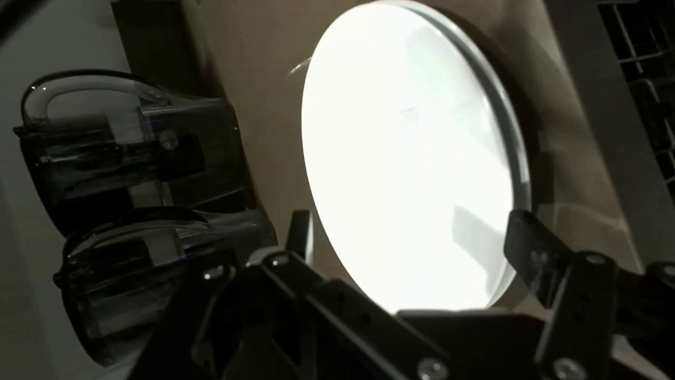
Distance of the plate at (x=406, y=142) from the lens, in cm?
about 22.6cm
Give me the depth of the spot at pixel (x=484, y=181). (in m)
about 0.178m
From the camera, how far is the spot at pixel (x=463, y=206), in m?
about 0.195m
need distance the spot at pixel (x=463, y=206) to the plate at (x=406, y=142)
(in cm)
about 5.3cm
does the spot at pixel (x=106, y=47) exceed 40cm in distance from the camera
yes
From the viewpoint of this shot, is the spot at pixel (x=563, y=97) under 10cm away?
no
